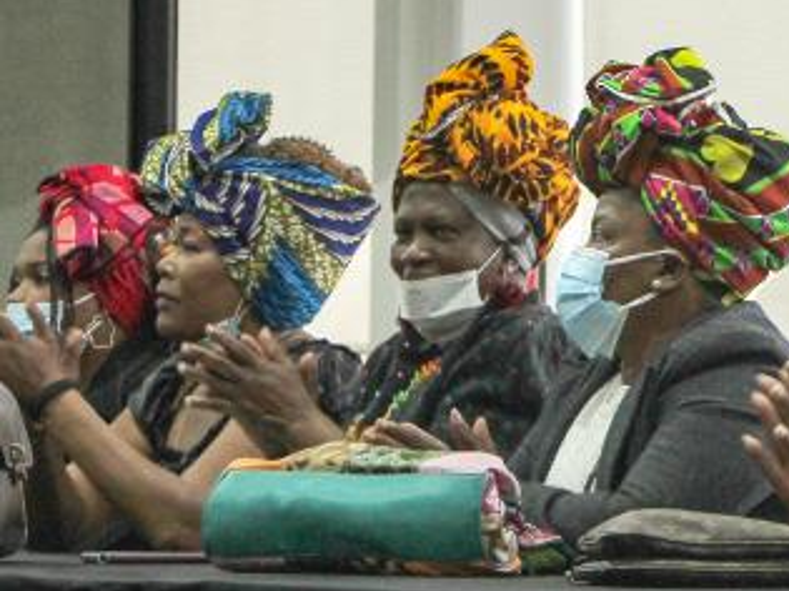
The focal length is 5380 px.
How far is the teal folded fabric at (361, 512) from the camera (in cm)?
592.9
